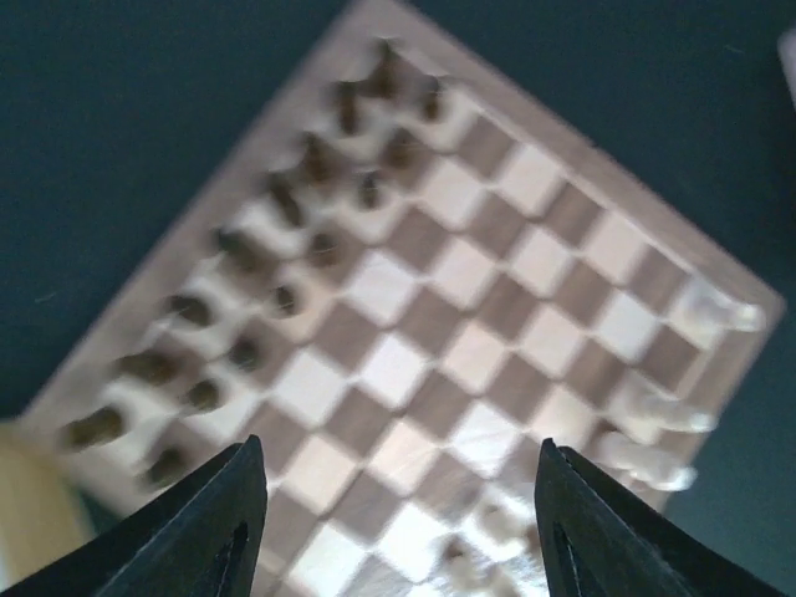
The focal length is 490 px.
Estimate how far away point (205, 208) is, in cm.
24.2
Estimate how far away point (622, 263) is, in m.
0.260
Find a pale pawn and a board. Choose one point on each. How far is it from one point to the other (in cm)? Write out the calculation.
Pale pawn: at (651, 465), depth ≈ 21.1 cm
Board: at (421, 292), depth ≈ 24.8 cm
Gap across the image ≈ 12.4 cm
Depth gap = 24.8 - 21.1 = 3.7 cm
Total distance = √(gap across the image² + depth gap²) = √(12.4² + 3.7²) = 12.9 cm
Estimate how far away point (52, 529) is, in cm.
22.7
